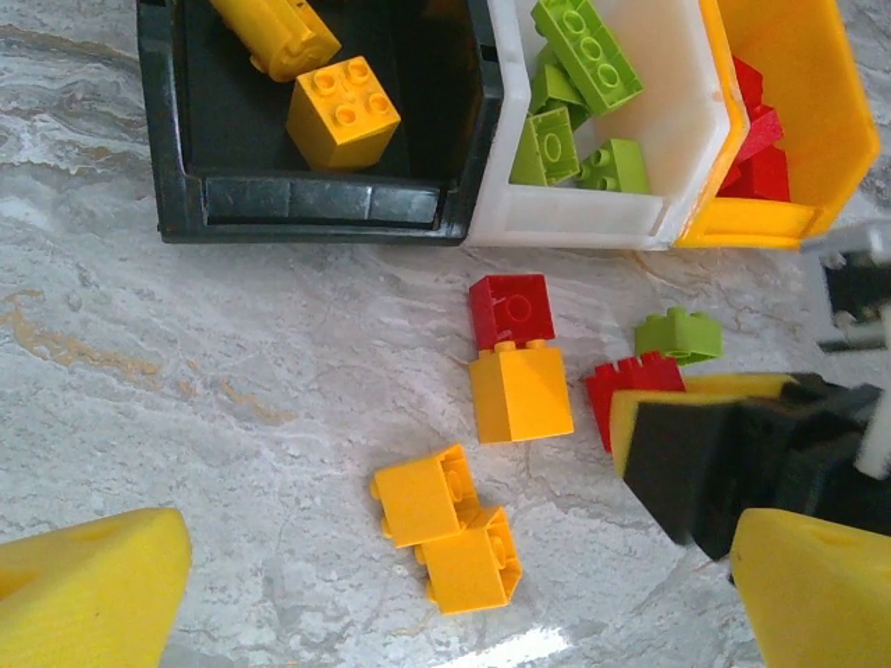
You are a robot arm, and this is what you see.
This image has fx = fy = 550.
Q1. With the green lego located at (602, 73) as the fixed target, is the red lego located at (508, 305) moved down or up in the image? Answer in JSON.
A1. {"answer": "up"}

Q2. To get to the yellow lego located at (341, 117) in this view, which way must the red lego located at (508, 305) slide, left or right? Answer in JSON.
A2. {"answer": "left"}

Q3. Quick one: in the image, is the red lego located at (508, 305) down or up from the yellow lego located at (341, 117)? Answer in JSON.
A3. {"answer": "down"}

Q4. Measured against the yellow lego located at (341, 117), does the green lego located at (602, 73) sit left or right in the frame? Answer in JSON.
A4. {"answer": "right"}

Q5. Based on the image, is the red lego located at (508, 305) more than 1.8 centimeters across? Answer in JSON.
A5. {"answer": true}

